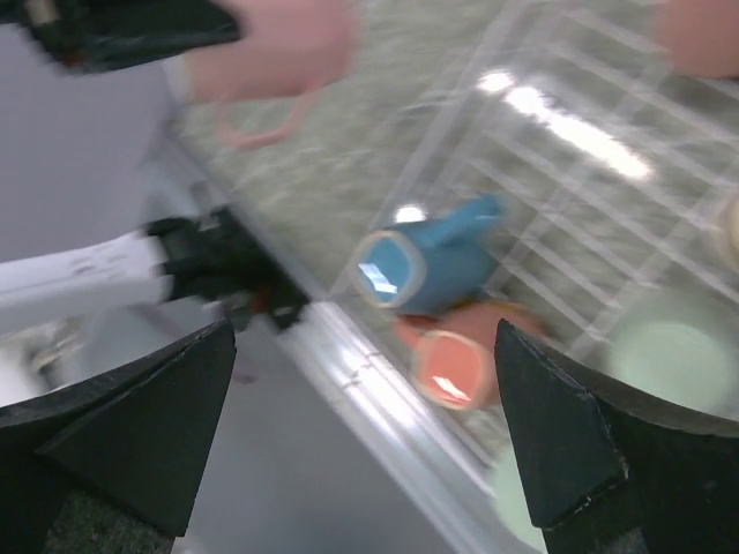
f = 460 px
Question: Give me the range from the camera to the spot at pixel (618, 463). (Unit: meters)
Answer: Roughly 0.070 m

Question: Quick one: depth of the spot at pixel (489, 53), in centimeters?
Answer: Roughly 43.0 cm

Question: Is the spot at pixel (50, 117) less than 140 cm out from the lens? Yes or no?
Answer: Yes

